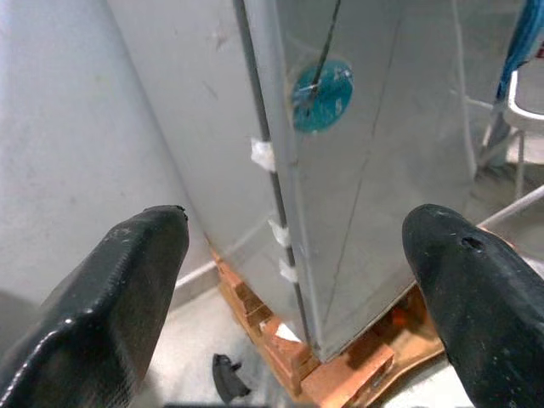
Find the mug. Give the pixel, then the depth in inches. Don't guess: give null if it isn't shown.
null

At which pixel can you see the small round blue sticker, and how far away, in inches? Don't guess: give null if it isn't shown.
(x=320, y=95), 12.3 inches

